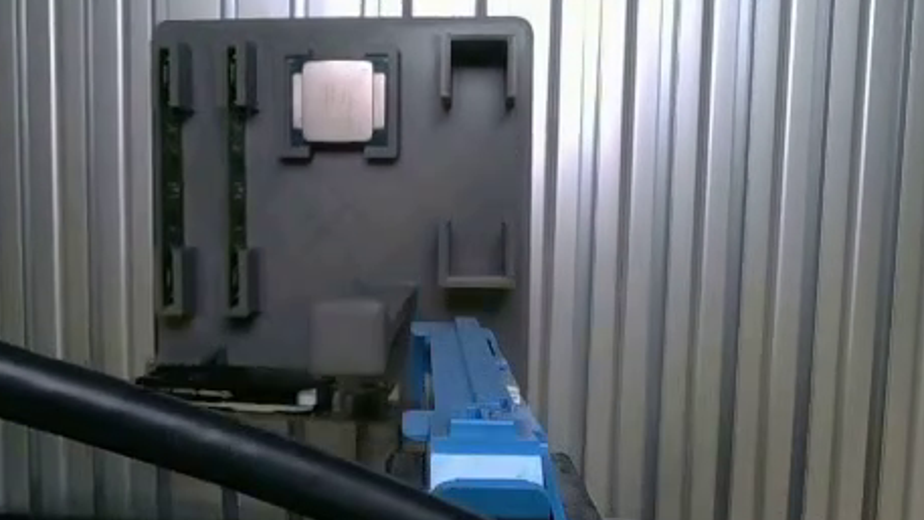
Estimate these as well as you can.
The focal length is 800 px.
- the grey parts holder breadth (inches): 7.9
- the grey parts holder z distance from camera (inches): 17.1
